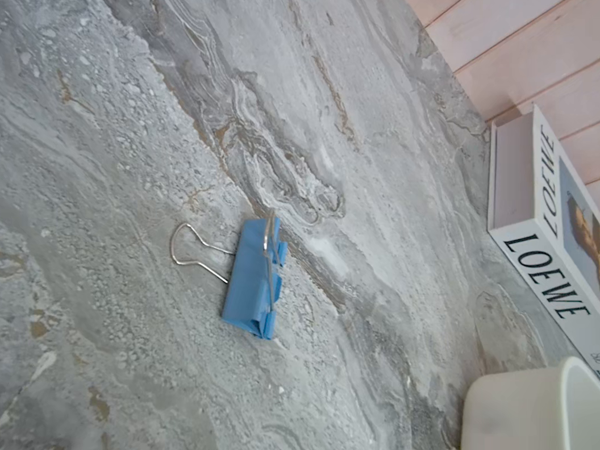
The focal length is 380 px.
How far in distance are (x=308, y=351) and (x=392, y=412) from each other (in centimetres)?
7.5

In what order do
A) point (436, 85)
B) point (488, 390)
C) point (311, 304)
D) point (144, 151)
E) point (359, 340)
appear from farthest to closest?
1. point (436, 85)
2. point (488, 390)
3. point (359, 340)
4. point (311, 304)
5. point (144, 151)

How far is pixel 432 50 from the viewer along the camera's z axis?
448 millimetres

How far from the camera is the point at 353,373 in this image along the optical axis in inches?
8.73

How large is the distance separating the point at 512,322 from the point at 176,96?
0.363 metres

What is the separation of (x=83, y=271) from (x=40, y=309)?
0.064 ft

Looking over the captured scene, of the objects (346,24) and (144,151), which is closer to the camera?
(144,151)

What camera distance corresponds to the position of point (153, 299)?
0.489 feet

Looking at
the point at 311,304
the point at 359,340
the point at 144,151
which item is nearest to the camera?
the point at 144,151

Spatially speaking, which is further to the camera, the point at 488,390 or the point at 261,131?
the point at 488,390

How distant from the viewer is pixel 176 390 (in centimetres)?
14.5

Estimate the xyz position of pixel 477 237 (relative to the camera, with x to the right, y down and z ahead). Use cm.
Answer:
(16.3, 1.3, 39.5)

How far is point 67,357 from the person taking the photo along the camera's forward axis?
0.120 metres

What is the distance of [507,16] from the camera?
1.522 ft

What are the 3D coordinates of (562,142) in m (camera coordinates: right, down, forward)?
(0.313, -0.091, 0.536)

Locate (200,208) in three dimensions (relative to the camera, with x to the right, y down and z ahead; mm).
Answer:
(-49, -7, 179)

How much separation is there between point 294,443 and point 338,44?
10.54 inches

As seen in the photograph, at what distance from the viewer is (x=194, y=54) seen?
0.675 ft

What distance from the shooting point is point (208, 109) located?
201 mm

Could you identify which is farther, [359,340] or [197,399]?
[359,340]

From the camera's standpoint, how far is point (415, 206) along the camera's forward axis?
32.7 cm

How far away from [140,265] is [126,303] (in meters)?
0.016
